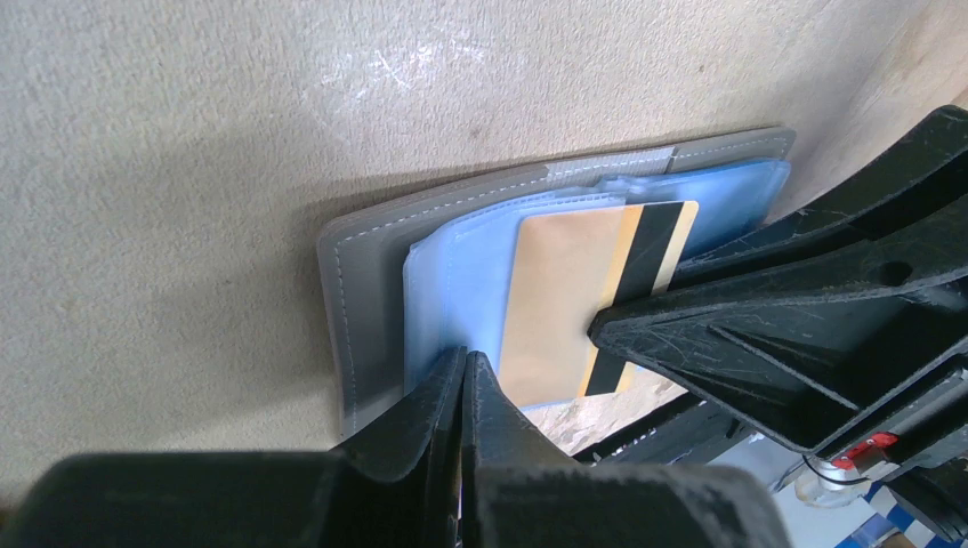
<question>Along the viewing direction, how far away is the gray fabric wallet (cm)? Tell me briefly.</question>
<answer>About 10.8 cm from the camera.</answer>
